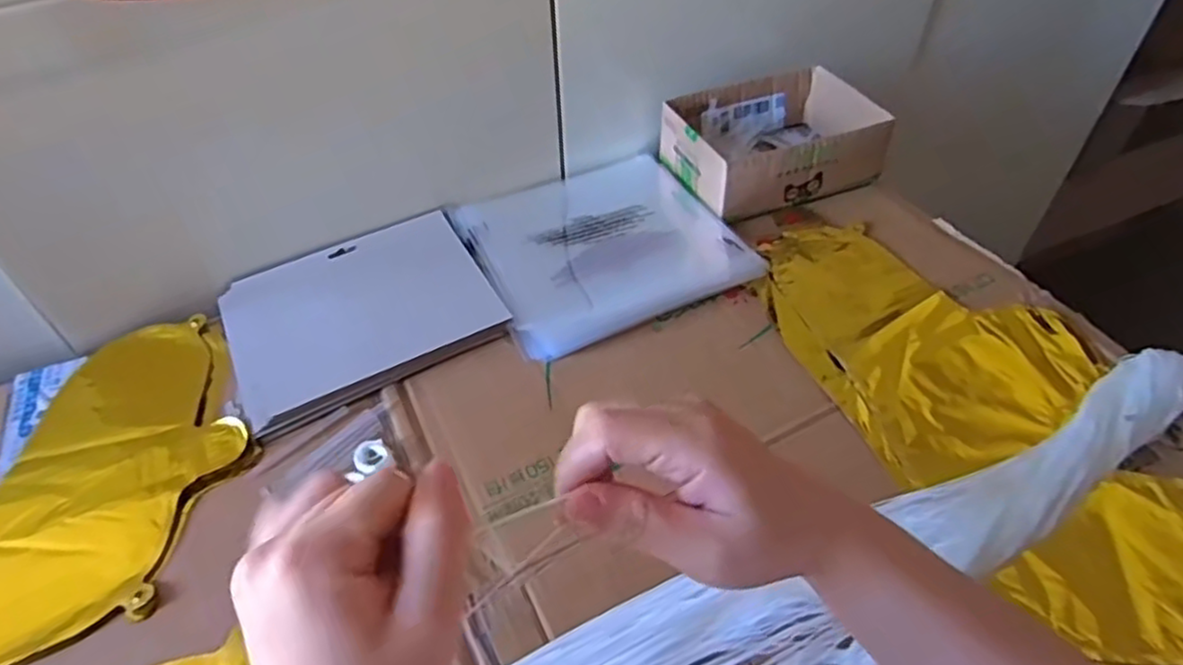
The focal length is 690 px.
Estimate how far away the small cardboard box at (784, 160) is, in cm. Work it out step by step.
Edges: (668, 169), (890, 114)
True span ≈ 22.5 cm
Apparent span = √((890 - 668)² + (169 - 114)²) = 229 px
Depth = focal length · true span / apparent span = 690 · 22.5 / 229 = 67.8 cm
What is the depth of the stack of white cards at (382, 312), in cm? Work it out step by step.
Edges: (234, 379), (482, 269)
True span ≈ 22.5 cm
Apparent span = √((482 - 234)² + (379 - 269)²) = 271 px
Depth = focal length · true span / apparent span = 690 · 22.5 / 271 = 57.3 cm
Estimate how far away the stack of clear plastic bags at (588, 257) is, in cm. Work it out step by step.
Edges: (517, 340), (750, 246)
True span ≈ 22.9 cm
Apparent span = √((750 - 517)² + (340 - 246)²) = 251 px
Depth = focal length · true span / apparent span = 690 · 22.9 / 251 = 63.0 cm
